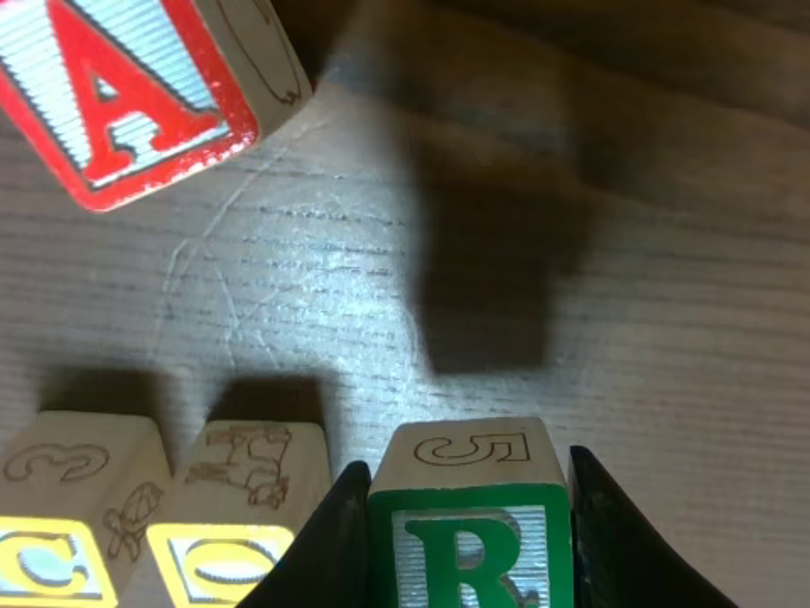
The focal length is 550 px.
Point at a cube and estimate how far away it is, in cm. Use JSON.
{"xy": [468, 492], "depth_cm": 8.1}
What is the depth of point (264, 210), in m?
0.107
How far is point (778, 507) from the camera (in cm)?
14.9
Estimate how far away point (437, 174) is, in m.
0.104
